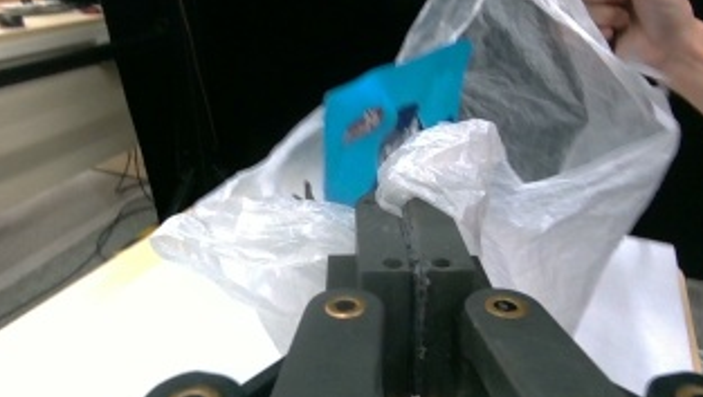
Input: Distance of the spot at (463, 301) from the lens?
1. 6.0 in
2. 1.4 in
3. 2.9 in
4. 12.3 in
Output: 3
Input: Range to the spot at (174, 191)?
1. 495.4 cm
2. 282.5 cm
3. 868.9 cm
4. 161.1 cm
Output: 4
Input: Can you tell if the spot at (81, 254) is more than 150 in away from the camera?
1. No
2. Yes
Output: 1
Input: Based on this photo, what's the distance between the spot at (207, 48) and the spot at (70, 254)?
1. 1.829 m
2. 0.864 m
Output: 2
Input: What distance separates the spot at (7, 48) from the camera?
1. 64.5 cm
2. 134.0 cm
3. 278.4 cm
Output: 2
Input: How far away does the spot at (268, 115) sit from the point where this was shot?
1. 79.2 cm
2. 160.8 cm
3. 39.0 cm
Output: 2
